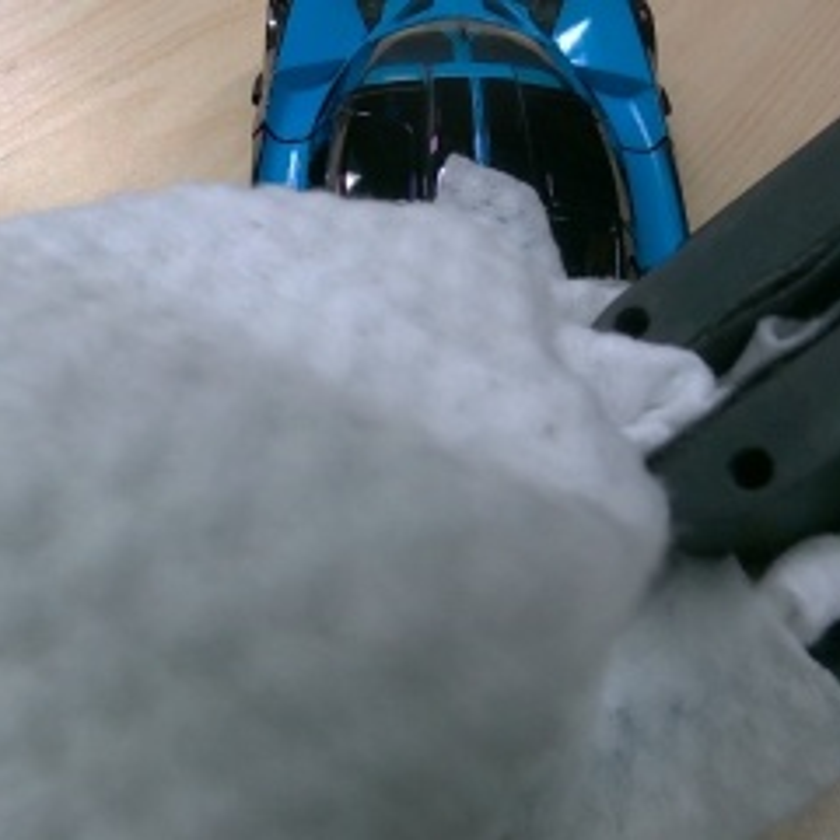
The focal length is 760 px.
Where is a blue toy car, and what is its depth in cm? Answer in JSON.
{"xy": [407, 82], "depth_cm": 9.9}
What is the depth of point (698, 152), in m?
0.147
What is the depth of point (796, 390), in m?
0.050
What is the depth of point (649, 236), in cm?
9.6
